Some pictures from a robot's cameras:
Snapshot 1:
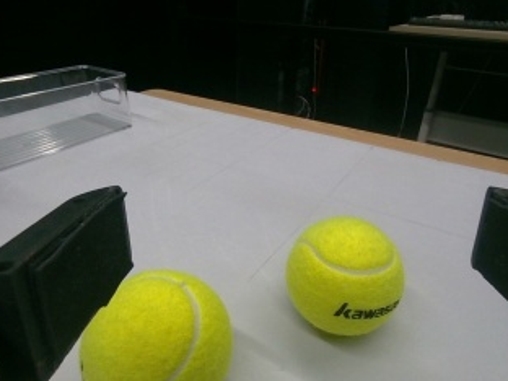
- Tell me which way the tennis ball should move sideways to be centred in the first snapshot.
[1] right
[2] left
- [2]
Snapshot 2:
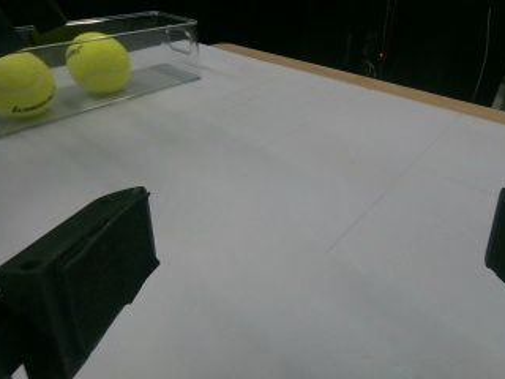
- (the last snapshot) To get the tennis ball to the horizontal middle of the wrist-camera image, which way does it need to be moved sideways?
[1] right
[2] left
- [1]
